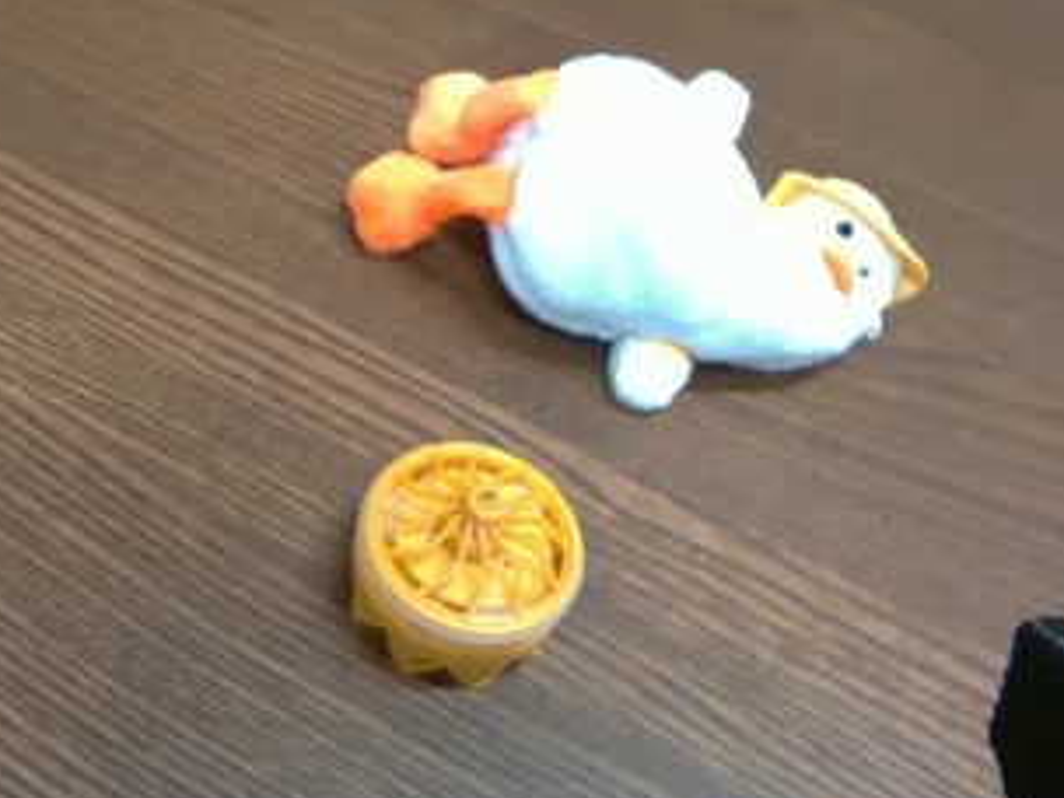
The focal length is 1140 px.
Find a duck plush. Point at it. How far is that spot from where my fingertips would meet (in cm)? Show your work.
Where the fingertips would meet: pixel (440, 655), depth ≈ 9.5 cm
Duck plush: pixel (684, 267), depth ≈ 31.0 cm
Forward = object depth - fingertip depth = 31.0 - 9.5 = 21.5 cm
Right of the fingertips ≈ 6.4 cm
Down from the fingertips ≈ -3.0 cm
Straight-line distance = √(forward² + right² + down²) = √(21.5² + 6.4² + (-3.0)²) = 22.6 cm
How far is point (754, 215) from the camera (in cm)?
32.3
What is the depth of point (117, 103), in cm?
37.2
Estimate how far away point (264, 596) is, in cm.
25.7
